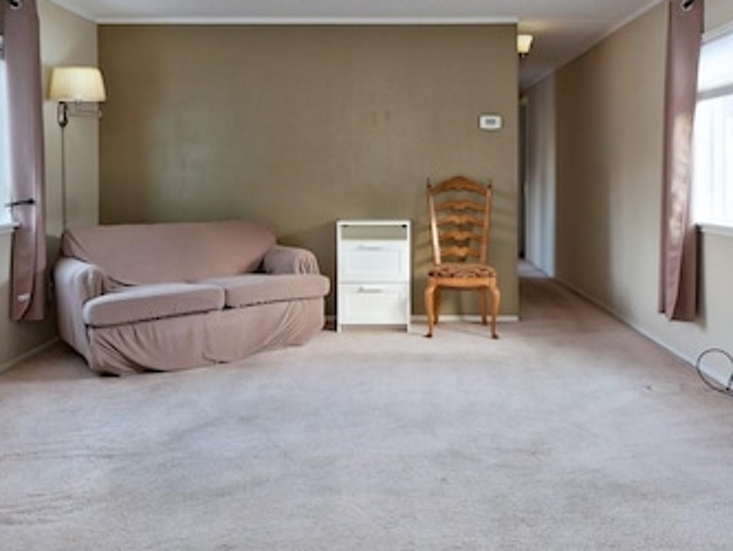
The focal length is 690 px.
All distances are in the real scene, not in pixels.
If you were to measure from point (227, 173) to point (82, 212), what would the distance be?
1.12m

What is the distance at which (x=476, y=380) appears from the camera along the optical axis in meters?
3.93

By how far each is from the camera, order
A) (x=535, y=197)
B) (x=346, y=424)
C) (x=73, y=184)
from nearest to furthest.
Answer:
(x=346, y=424) < (x=73, y=184) < (x=535, y=197)

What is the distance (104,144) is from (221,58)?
115cm

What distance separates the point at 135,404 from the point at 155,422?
1.01ft

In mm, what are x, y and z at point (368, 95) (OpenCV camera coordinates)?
(15, -1426, 5357)

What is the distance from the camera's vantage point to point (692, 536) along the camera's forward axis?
2.21 m

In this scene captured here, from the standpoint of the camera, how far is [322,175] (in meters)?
5.44

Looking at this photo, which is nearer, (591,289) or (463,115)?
(463,115)

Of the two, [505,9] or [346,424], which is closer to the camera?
[346,424]

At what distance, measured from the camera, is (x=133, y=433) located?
122 inches

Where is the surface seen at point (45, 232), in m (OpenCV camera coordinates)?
(-2.00, -0.28, 4.26)

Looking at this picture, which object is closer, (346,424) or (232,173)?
(346,424)

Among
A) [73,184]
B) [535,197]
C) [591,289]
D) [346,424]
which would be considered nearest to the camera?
[346,424]

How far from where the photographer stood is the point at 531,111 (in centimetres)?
914

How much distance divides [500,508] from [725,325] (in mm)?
2122

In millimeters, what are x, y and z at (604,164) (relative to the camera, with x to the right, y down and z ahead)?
(2043, -974, 5940)

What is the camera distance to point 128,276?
14.7ft

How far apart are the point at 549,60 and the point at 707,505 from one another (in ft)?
18.5

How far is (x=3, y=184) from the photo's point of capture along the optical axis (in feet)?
13.2

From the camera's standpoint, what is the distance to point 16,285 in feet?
13.2

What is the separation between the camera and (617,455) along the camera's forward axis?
2.85 m

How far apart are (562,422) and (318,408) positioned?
1141 mm
